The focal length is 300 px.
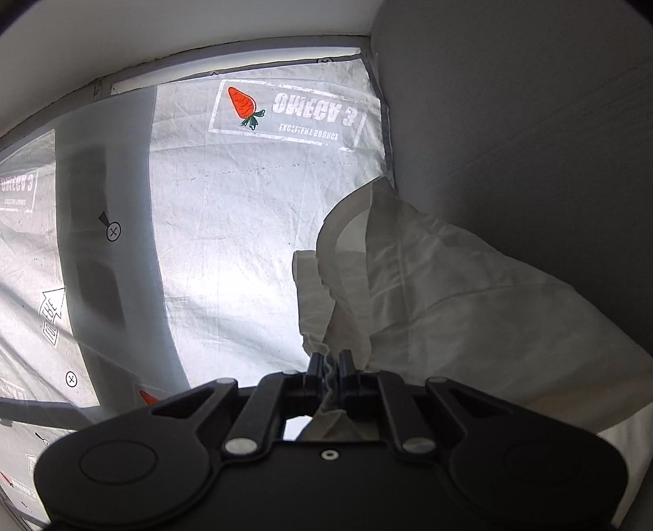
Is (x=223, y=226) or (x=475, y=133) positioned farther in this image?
(x=223, y=226)

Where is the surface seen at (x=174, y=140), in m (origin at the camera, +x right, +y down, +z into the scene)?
(-0.225, -0.204, 0.354)

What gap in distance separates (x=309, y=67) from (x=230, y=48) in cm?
13.1

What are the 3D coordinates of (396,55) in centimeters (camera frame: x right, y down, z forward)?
(8.2, -29.7, 30.7)

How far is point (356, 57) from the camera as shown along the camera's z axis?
0.38 m

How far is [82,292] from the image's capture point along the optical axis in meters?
0.36

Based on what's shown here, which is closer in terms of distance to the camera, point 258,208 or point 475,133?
point 475,133

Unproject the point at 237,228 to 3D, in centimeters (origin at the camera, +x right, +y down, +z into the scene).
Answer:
(-13.5, -7.8, 41.0)

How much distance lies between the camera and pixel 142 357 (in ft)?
1.29

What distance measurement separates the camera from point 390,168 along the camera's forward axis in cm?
40.6

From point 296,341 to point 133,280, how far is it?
26.5cm

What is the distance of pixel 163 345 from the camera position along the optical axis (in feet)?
1.31

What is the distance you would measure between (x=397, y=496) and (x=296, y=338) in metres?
0.42

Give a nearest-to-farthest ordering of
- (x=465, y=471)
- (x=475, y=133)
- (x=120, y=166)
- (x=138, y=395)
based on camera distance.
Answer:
(x=465, y=471) → (x=475, y=133) → (x=120, y=166) → (x=138, y=395)

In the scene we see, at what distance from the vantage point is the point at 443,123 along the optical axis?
25.9cm

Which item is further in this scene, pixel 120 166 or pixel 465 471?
pixel 120 166

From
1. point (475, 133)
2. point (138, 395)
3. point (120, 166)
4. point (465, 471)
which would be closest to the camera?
point (465, 471)

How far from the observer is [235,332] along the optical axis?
42.7 centimetres

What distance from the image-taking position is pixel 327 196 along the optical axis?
427mm

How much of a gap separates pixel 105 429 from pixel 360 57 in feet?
1.69

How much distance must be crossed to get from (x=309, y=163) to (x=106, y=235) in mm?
322

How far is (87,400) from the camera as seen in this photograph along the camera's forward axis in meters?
0.39

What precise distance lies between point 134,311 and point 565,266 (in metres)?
0.50
